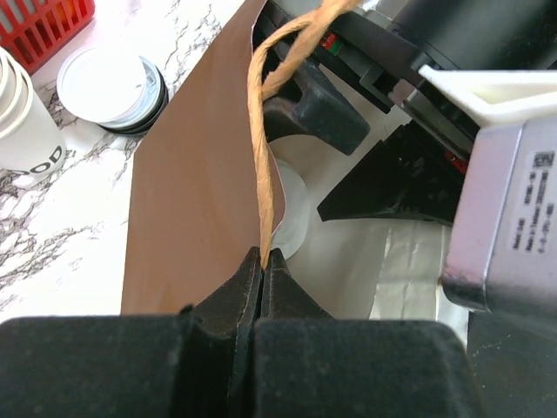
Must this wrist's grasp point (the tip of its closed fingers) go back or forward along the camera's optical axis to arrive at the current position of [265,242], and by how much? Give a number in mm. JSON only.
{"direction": "back", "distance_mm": 26}

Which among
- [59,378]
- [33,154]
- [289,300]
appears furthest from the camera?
[33,154]

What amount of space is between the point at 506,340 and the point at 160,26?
0.604m

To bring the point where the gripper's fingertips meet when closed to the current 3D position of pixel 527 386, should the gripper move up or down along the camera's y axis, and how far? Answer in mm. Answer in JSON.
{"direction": "down", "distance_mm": 197}

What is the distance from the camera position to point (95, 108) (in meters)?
0.355

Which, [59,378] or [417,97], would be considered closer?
[59,378]

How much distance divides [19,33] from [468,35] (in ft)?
1.361

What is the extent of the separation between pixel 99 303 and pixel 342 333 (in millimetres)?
383

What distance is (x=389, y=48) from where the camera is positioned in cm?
11.2

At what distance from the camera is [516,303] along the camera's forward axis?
0.222 feet

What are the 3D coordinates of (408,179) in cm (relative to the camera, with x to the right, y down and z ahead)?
(6.8, -1.8, 18.1)

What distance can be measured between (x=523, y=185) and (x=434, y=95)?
0.043 meters

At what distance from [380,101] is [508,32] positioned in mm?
47

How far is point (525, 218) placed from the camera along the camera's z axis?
7.0 cm

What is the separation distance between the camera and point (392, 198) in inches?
7.40

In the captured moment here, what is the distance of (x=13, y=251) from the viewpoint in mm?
347

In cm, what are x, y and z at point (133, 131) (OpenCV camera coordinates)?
(-16.5, -9.1, 38.0)

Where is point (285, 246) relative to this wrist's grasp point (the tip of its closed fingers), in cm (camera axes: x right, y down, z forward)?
(1.0, 1.0, 15.2)

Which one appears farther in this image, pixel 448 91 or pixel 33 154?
pixel 33 154

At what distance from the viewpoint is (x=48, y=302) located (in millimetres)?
342

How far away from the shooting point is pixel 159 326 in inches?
1.32

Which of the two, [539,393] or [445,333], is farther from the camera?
[539,393]

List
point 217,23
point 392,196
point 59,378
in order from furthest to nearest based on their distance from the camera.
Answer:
point 217,23
point 392,196
point 59,378

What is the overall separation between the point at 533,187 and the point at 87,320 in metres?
0.083

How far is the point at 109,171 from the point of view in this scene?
0.385m

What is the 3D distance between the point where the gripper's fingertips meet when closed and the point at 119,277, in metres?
0.272

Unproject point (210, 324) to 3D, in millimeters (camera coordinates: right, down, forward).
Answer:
(-15, 23, 71)
